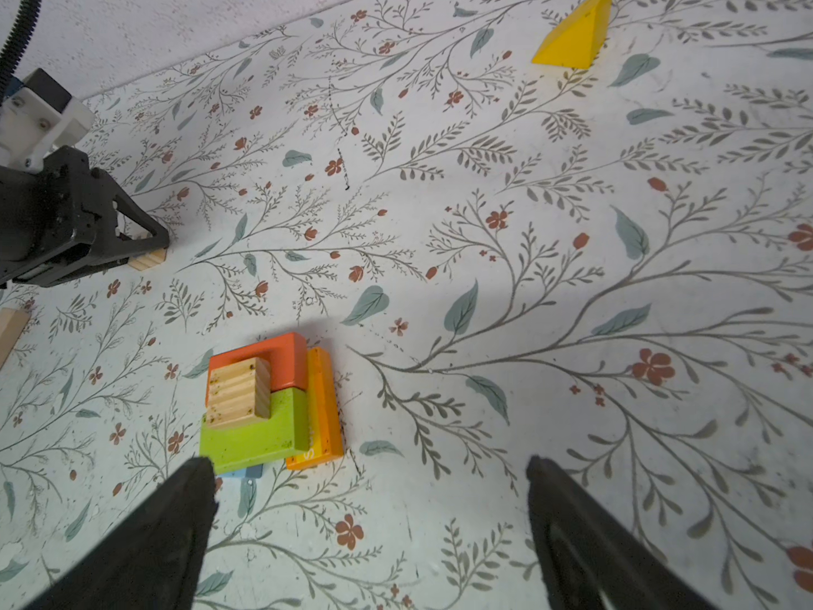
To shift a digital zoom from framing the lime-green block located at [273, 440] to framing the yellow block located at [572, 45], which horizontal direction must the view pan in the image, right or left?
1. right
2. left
1.
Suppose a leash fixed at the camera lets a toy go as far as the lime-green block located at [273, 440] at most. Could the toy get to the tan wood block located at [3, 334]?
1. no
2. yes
1.
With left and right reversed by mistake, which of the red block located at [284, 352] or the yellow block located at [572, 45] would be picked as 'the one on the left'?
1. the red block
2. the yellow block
2.
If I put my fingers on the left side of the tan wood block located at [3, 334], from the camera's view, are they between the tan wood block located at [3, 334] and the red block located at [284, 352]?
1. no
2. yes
1.
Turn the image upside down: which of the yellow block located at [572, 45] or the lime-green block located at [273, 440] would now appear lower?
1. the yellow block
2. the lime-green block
1.
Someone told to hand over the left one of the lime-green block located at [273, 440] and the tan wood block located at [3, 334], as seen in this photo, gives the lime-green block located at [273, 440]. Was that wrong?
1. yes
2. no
1.
